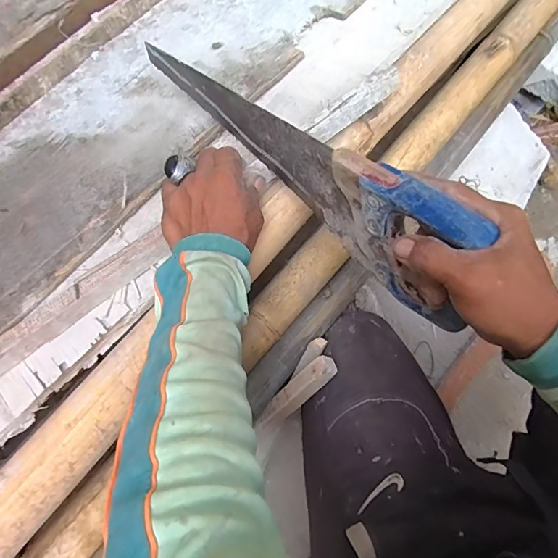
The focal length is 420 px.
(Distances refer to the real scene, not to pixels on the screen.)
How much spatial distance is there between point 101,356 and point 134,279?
0.275 feet

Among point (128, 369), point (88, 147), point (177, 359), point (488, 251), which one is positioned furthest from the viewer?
point (88, 147)

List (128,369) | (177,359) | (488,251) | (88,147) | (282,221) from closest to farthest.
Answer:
1. (488,251)
2. (177,359)
3. (128,369)
4. (282,221)
5. (88,147)

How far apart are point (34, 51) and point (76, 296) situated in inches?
16.56

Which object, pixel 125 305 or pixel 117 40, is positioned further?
pixel 117 40

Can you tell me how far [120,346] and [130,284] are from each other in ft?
0.209

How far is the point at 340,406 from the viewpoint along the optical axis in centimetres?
49.2

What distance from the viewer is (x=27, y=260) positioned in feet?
1.508

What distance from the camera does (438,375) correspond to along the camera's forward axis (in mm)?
790

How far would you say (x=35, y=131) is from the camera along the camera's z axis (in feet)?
1.862

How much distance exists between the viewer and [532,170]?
2.787 ft

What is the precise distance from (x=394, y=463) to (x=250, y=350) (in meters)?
0.200

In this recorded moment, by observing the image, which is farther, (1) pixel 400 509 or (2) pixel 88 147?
(2) pixel 88 147

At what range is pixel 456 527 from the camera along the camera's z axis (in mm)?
405

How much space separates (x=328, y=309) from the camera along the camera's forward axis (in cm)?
55.6

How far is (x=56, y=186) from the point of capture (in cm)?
50.9

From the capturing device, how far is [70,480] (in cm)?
37.7

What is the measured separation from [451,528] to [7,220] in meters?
0.587

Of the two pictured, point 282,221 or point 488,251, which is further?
point 282,221

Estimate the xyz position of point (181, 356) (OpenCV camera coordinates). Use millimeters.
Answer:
(-71, 56, 302)

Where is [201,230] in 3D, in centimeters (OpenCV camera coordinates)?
(-7.3, -4.6, 39.2)

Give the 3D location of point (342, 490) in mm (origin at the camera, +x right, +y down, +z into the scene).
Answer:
(67, 225, 442)

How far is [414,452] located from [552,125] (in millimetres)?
882
